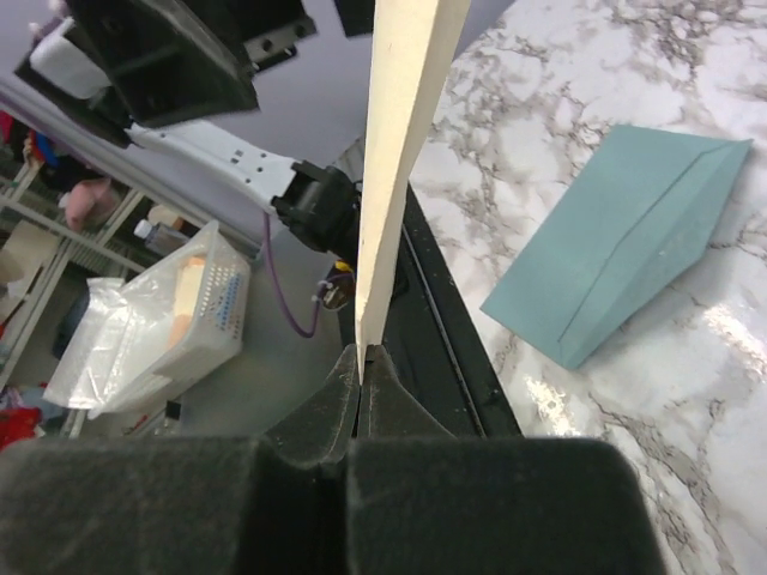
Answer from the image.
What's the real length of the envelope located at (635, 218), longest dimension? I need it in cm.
I'd say 21.8 centimetres.

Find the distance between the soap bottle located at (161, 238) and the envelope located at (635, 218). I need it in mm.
They're about 821 millimetres apart.

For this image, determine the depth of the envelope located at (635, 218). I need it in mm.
It's about 389 millimetres away.

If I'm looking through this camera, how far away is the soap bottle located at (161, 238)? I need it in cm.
I'd estimate 90.1 centimetres.

